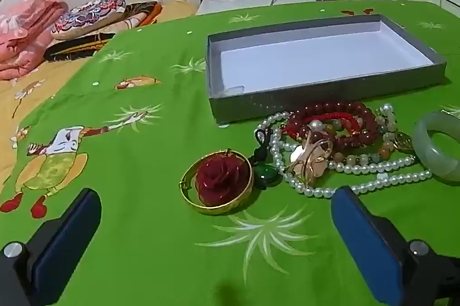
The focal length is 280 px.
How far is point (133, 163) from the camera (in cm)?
26.3
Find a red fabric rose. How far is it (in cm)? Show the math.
Position in the image: (223, 175)
Opposite edges: (195, 186), (249, 171)
Size in pixels = sqrt((249 - 195)^2 + (186 - 171)^2) = 56 px
True size: about 4.4 cm
Distance = focal length * true size / size in pixels = 280 * 4.4 / 56 = 22.0 cm
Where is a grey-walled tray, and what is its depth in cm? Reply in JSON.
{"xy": [263, 71], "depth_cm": 34.9}
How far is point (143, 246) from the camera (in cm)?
18.9
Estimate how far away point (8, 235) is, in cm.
20.3
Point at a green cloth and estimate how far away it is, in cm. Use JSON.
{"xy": [281, 282], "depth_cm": 15.1}
